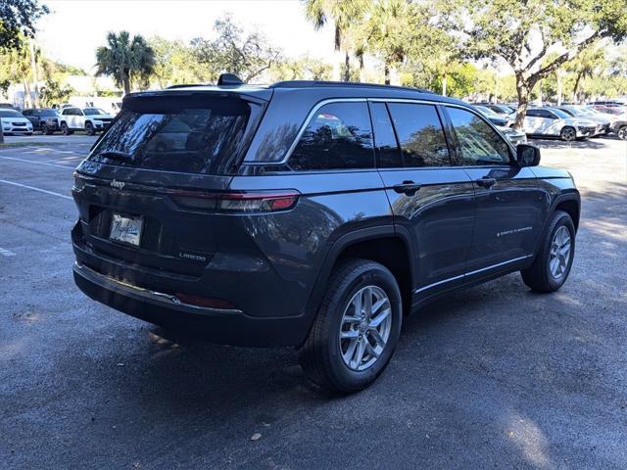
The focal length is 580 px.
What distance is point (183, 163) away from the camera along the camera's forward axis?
3.13 meters

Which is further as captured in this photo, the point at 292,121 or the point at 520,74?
the point at 520,74

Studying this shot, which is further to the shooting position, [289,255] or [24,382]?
[24,382]

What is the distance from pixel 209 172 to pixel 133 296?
2.87 ft

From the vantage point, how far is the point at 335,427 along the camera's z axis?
319 cm

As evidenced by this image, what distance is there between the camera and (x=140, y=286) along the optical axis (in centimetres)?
329

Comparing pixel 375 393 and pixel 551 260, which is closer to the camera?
pixel 375 393

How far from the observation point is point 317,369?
334 cm

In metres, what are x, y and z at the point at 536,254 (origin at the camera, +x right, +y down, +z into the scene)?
(2.04, 0.17, 5.27)

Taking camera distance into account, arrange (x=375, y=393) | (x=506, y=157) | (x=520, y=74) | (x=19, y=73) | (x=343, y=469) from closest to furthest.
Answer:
1. (x=343, y=469)
2. (x=375, y=393)
3. (x=506, y=157)
4. (x=520, y=74)
5. (x=19, y=73)

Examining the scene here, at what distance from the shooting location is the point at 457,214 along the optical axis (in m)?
4.18

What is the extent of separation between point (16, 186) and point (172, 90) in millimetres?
10247

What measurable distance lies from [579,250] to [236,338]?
5596 millimetres

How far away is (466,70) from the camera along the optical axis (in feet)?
189

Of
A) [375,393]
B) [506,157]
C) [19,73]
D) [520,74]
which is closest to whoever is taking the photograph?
[375,393]

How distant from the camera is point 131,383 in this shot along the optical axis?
365cm

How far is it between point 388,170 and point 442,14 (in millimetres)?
21116

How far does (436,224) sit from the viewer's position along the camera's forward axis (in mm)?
3996

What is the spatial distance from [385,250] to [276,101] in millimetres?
1227

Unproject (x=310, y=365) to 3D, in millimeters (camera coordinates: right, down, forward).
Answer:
(-20, 763, 3371)

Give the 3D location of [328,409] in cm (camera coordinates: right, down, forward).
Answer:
(9, 102, 338)

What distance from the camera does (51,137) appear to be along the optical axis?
102 feet

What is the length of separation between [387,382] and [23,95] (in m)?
84.8
